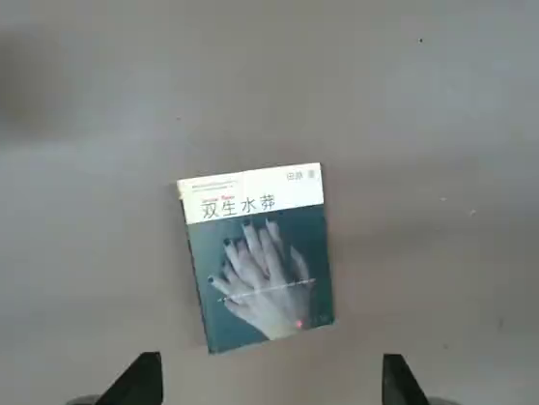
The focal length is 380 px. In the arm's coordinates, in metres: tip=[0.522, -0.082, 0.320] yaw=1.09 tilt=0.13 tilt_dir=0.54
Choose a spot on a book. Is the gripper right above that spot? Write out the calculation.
Book: at (259, 255)
Where the gripper would land: (264, 231)
Error right in the image ~ -0.006 m
Error up in the image ~ -0.029 m
Image right, in the arm's axes = (cos(yaw), sin(yaw)) = (cos(1.09), sin(1.09)) = (0.462, 0.887)
Image up, in the arm's axes = (-sin(yaw), cos(yaw)) = (-0.887, 0.462)
Move = error right * image right + error up * image up = -0.006 * (0.462, 0.887) + (-0.029) * (-0.887, 0.462) = (0.023, -0.019) m
Goal = tip + move = (0.522, -0.082) + (0.023, -0.019) = (0.545, -0.101) m
Distance to move = sqrt(0.023**2 + (-0.019)**2) = 0.030 m
Lined up (within 0.02 m)? 0.030 >= 0.02, so no
